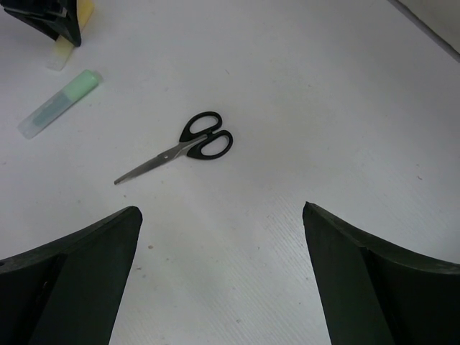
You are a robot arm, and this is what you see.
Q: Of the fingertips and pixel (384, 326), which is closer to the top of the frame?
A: the fingertips
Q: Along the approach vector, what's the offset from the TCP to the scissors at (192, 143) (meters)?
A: 0.183 m
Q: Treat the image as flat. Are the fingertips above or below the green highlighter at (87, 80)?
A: below
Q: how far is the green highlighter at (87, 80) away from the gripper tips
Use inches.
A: 12.8 in
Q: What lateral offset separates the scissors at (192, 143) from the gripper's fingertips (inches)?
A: 1.7 in left
